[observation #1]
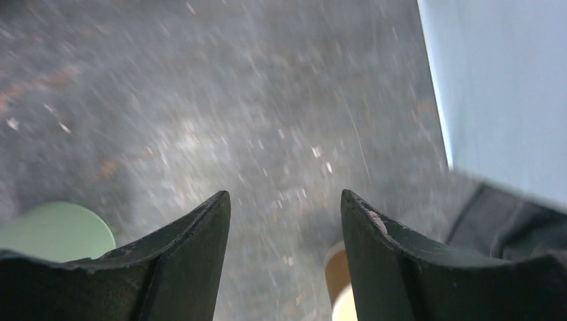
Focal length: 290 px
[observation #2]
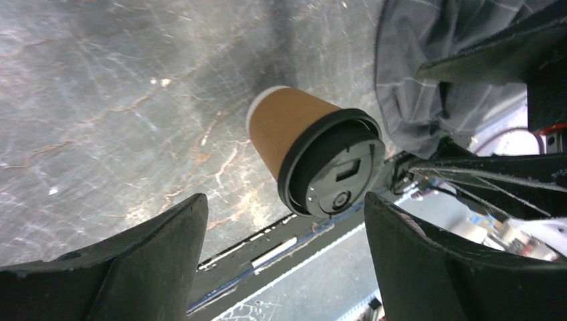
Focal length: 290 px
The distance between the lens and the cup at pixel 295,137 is 190 millimeters.
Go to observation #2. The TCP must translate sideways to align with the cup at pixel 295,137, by 7 millimeters right.
